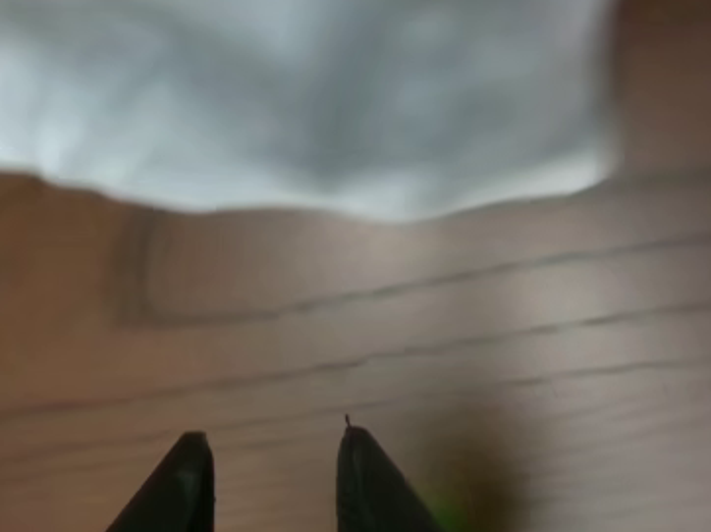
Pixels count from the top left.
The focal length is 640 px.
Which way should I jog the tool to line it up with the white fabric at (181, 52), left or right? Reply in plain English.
With respect to the fingers, the white fabric at (181, 52) is located on the left.
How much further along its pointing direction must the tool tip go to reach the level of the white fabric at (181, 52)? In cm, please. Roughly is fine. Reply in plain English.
The approach-axis offset between the TCP and the white fabric at (181, 52) is 8 cm.
